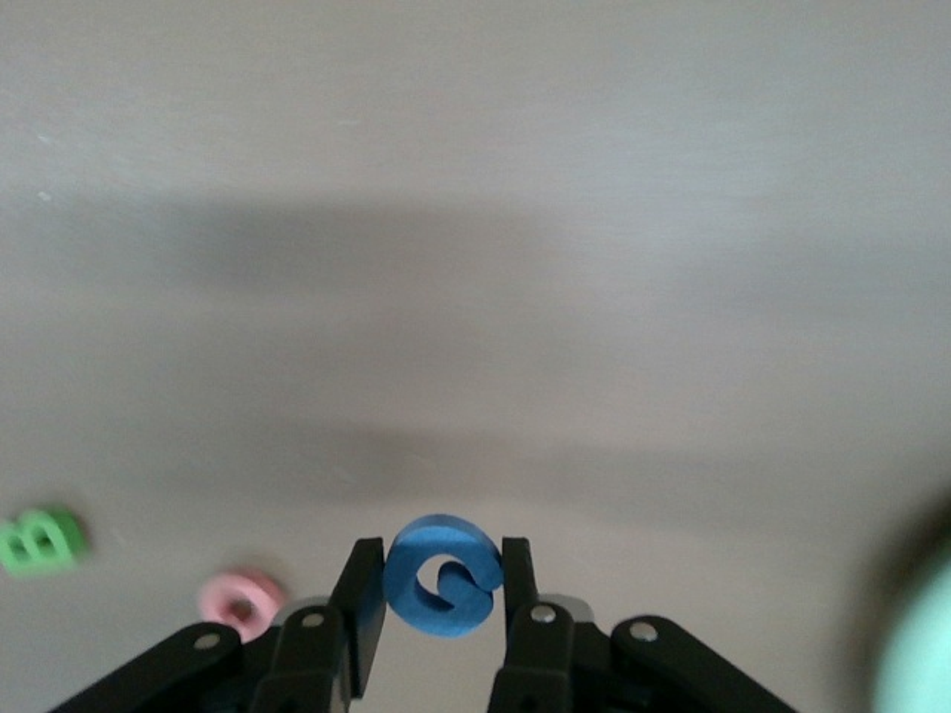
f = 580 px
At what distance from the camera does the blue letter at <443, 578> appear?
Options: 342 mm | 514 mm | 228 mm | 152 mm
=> 152 mm
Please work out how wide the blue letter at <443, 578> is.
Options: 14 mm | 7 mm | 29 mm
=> 29 mm
